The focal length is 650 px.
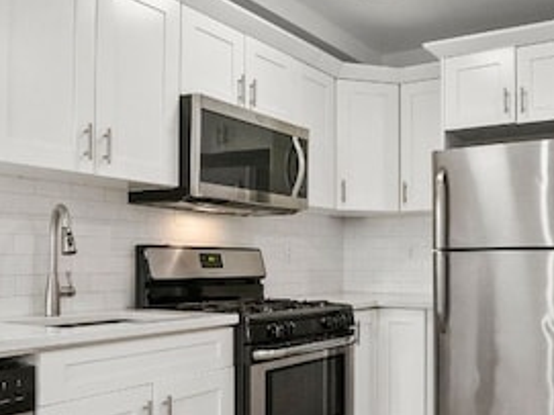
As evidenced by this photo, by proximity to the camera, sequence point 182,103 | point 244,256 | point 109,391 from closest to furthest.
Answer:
point 109,391 < point 182,103 < point 244,256

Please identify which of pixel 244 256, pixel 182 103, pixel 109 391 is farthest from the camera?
pixel 244 256

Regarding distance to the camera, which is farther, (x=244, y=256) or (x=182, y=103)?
(x=244, y=256)

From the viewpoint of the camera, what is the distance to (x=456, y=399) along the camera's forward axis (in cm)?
319

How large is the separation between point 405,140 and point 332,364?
1.53m

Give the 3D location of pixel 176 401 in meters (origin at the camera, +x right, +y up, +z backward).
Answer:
(-0.35, -0.72, -2.43)

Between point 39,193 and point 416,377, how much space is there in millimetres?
2099

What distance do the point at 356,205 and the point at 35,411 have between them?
2350 millimetres

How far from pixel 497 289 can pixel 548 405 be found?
0.61m

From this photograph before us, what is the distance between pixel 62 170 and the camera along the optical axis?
2.54 meters

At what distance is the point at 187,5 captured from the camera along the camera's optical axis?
3016 millimetres

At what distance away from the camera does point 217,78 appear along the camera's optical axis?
3.14 metres

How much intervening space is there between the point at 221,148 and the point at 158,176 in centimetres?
35

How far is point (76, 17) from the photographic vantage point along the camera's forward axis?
2576mm

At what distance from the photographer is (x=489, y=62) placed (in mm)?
3387

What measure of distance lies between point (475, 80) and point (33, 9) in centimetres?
214

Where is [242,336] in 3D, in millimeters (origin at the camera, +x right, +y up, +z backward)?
(-129, -535, -2705)

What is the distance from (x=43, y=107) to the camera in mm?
2469

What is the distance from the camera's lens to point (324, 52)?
3892mm

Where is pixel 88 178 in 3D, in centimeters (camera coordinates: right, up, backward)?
(-73, 11, -278)

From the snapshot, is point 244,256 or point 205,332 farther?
point 244,256

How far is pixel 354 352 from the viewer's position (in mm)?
3383
